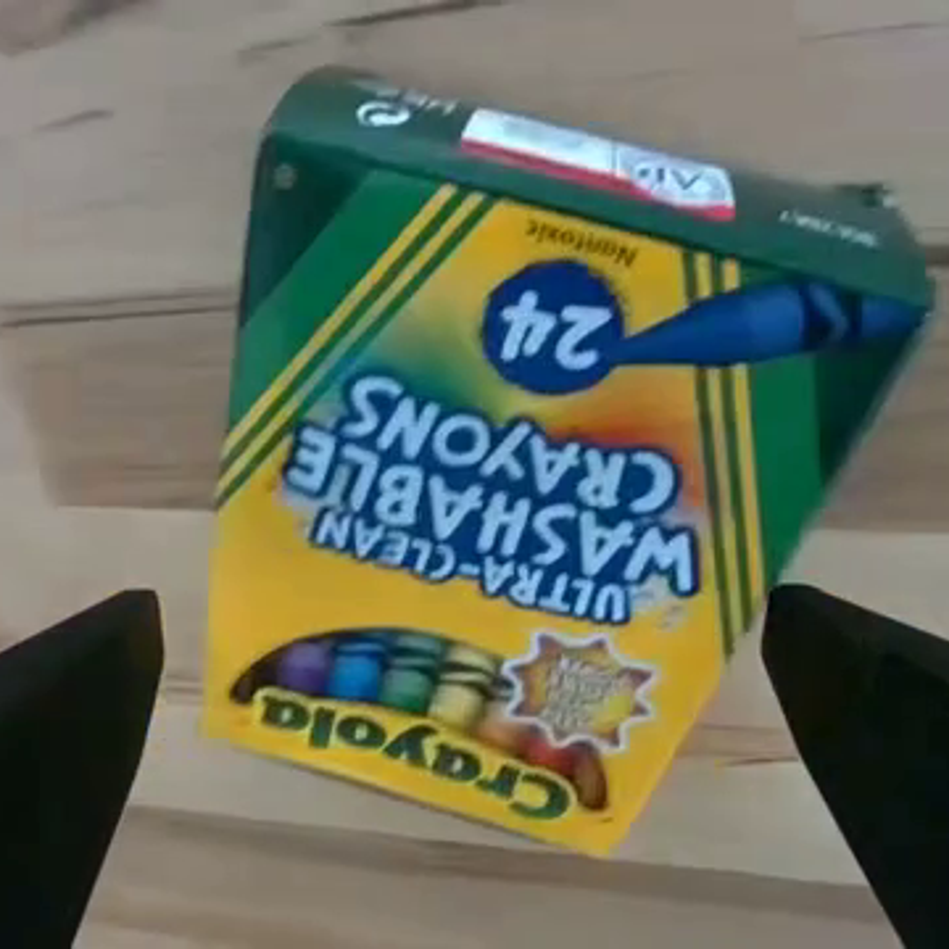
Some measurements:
**quick one: wrist camera frame, up or down for the fingers to point at the yellow-green crayon box at column 549, row 475
Answer in JSON.**
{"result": "up"}

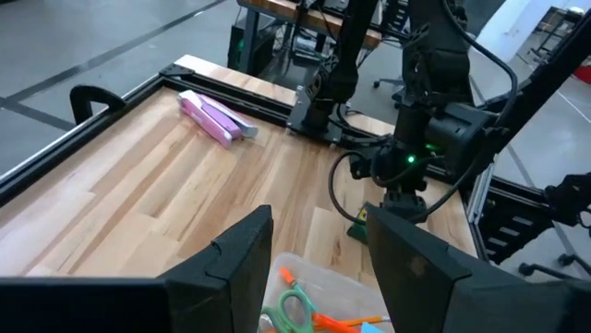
**quick one: wrist camera frame, up or down for the fingers to point at the bin at column 343, row 294
Answer in JSON.**
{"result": "down"}

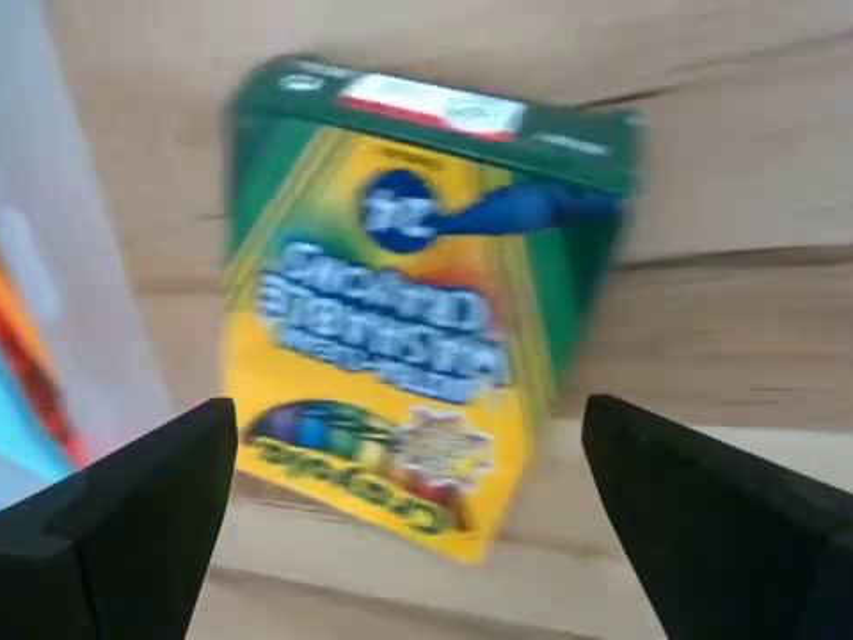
**quick one: wrist camera frame, up or down for the fingers to point at the crayon box at column 425, row 292
Answer in JSON.**
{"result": "up"}

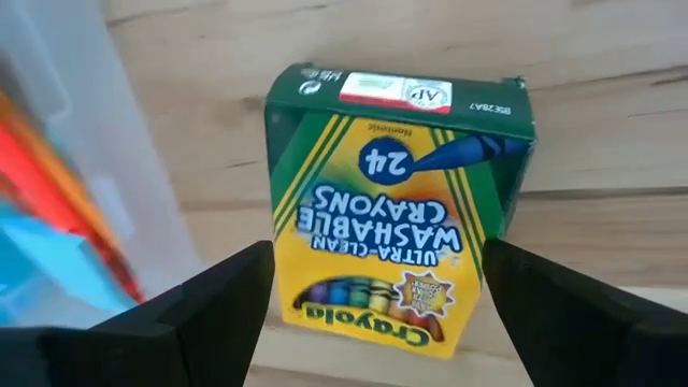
**quick one: wrist camera frame, up or down for the fingers to point at the yellow-green crayon box at column 389, row 204
Answer in JSON.**
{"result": "up"}

